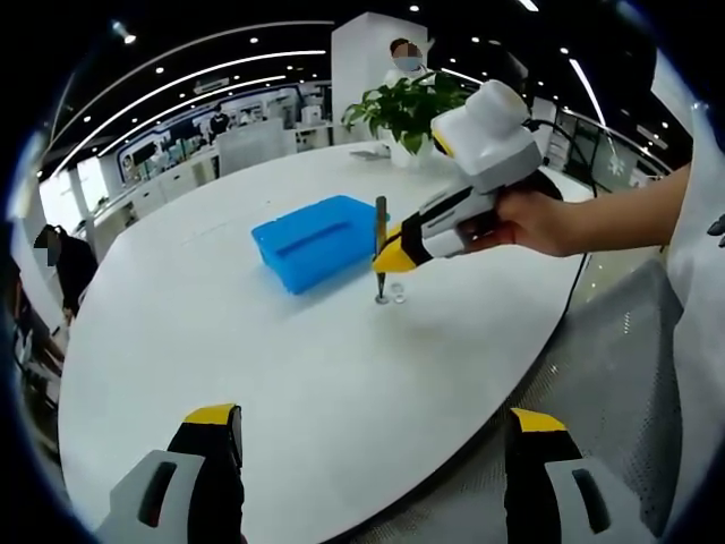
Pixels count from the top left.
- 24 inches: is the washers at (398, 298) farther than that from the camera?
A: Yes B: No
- B
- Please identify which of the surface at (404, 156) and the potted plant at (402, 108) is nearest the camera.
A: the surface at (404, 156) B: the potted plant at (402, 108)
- B
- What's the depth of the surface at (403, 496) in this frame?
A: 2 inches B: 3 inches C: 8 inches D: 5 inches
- D
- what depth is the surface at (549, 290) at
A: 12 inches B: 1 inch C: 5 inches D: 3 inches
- A
